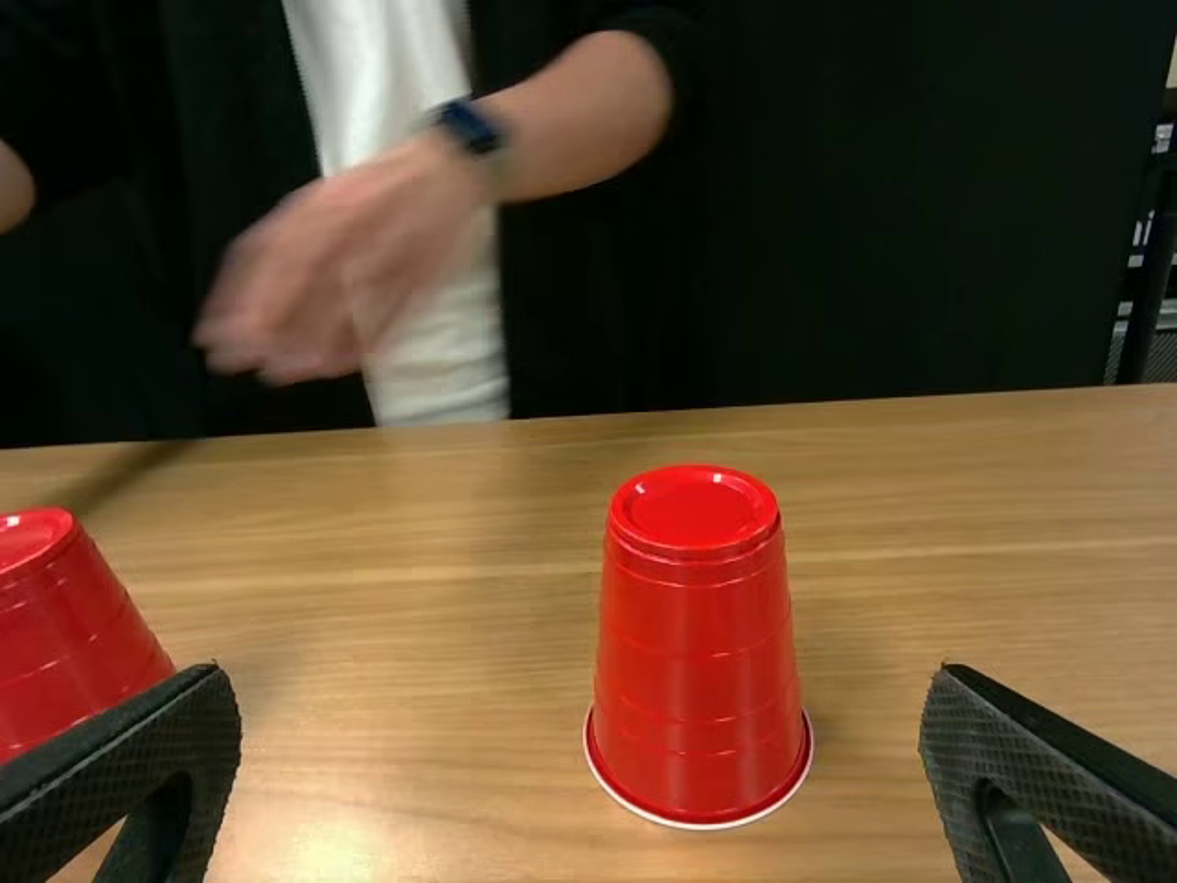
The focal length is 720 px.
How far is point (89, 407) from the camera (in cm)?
77.7
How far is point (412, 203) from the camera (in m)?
0.37
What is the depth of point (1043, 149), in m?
0.75
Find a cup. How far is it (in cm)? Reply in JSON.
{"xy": [696, 731], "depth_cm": 25.8}
